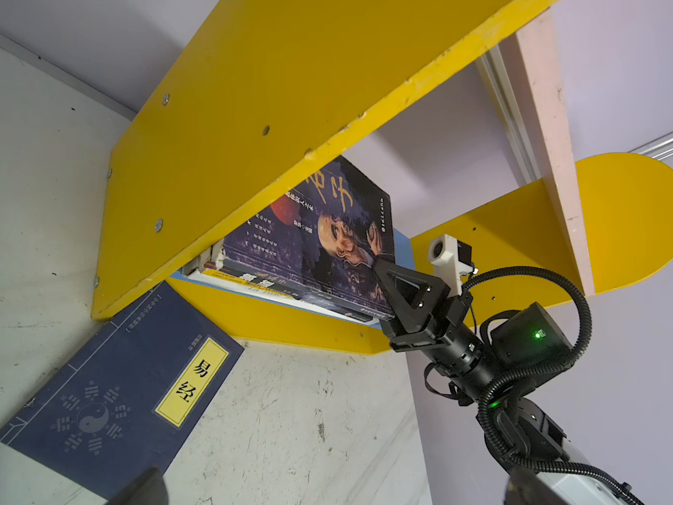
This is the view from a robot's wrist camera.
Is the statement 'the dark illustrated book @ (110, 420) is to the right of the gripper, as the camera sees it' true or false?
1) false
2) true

1

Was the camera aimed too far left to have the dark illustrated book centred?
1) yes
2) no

2

